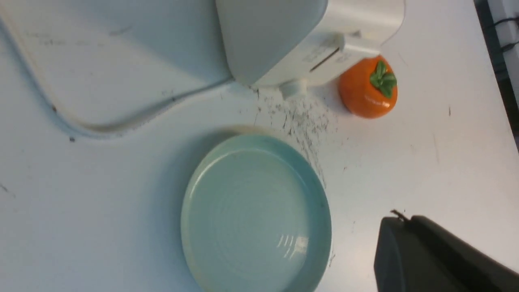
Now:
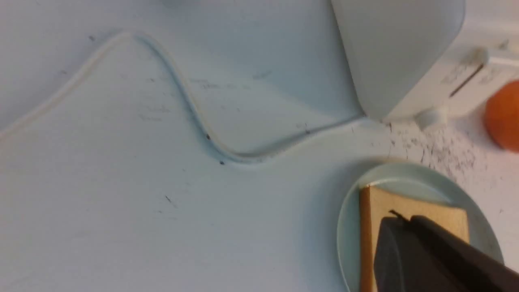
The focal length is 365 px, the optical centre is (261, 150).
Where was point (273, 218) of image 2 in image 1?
[136, 195]
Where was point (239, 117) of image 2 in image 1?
[93, 81]
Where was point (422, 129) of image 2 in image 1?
[284, 98]
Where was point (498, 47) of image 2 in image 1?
[353, 34]
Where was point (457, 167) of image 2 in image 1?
[313, 130]
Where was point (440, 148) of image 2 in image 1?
[300, 113]
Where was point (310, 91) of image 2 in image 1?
[177, 52]
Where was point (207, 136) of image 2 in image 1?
[53, 107]
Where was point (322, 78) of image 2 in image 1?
[190, 38]
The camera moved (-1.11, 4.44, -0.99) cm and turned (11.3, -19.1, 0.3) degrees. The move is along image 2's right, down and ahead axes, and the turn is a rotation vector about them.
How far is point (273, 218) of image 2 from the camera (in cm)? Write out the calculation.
Same point in image 1: (136, 195)
Lens distortion: small
Without the rotation = (136, 195) rotated by (-11.3, 19.1, -0.3) degrees = (260, 267)
Disparity in y = 267 − 218 = 49 px
Pixels from centre = 267 − 150 = 117 px
Depth = (focal length × move down − pixels from centre × move ahead) ÷ disparity = (365 × 4.44 − 117 × (-0.99)) ÷ 49 = (1620.6 − (-115.83)) ÷ 49 = 1736.43 ÷ 49 = 35.4 cm
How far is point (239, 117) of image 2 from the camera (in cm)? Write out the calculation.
Same point in image 1: (93, 81)
Lens distortion: small
Without the rotation = (93, 81) rotated by (-11.3, 19.1, -0.3) degrees = (227, 158)
Disparity in y = 158 − 117 = 41 px
Pixels from centre = 158 − 150 = 8 px
Depth = (focal length × move down − pixels from centre × move ahead) ÷ disparity = (365 × 4.44 − 8 × (-0.99)) ÷ 41 = (1620.6 − (-7.92)) ÷ 41 = 1628.52 ÷ 41 = 39.7 cm
